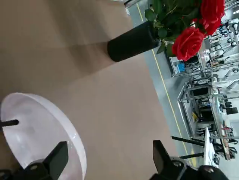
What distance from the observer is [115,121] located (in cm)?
53.9

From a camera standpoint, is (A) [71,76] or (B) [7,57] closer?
(B) [7,57]

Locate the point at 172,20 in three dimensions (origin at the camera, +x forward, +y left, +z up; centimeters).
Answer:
(46.2, -16.7, 22.4)

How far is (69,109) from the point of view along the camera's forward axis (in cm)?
39.6

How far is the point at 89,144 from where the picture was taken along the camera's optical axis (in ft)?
1.398

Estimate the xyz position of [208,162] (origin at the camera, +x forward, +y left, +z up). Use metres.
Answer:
(1.675, -1.030, -0.833)

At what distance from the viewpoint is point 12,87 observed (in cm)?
30.1

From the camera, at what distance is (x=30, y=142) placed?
26.9 centimetres

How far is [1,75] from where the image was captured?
0.952 feet

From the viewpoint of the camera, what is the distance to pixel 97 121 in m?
0.472

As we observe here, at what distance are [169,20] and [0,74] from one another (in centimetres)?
47.7

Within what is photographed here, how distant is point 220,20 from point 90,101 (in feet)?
1.507

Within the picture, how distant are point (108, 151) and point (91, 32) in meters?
0.420

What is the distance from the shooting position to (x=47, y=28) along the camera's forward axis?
0.391 meters

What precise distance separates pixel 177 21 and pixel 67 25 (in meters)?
0.346

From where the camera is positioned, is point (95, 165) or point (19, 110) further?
point (95, 165)

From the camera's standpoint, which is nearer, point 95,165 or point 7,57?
point 7,57
